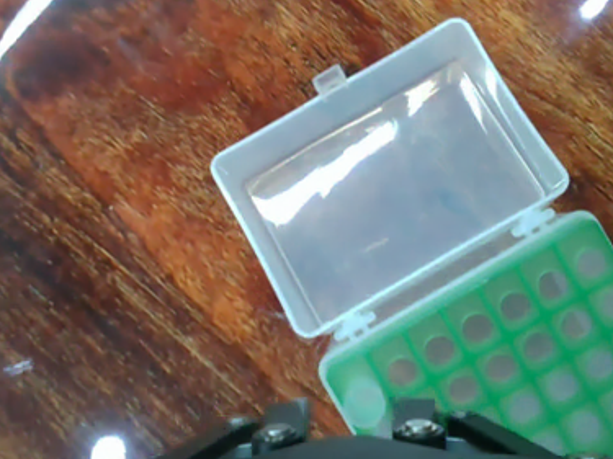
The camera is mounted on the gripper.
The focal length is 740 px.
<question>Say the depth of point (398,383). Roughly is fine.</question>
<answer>28 cm.</answer>
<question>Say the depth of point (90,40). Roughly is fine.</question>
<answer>42 cm.</answer>
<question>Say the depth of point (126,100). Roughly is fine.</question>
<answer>42 cm.</answer>
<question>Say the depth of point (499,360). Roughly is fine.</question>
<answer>28 cm.</answer>
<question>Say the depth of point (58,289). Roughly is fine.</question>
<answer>43 cm.</answer>
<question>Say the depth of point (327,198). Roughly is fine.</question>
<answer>40 cm.</answer>
